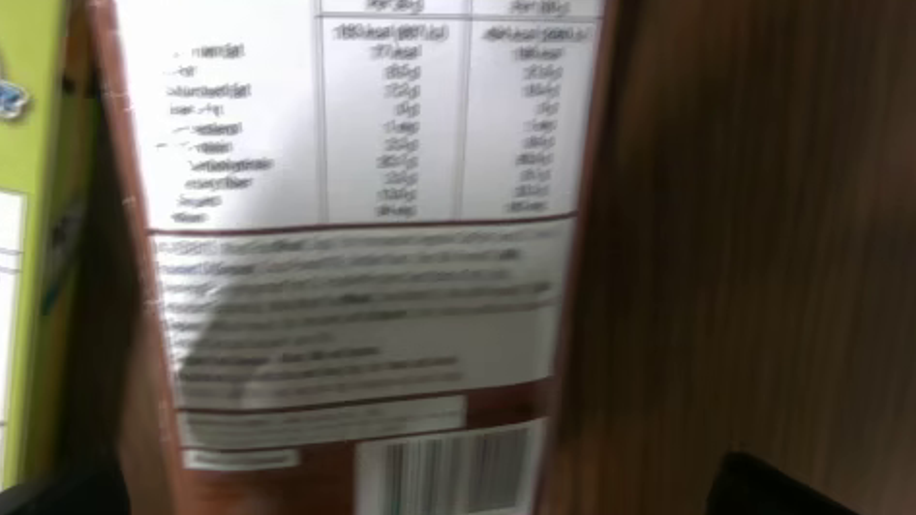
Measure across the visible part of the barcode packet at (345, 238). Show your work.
Real span ≈ 7.2 cm
Edge pixels: (134, 238), (576, 238)
Span in pixels = 576 - 134 = 442 px
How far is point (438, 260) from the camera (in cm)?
10.5
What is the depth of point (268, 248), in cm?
9.8
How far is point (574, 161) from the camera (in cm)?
10.2
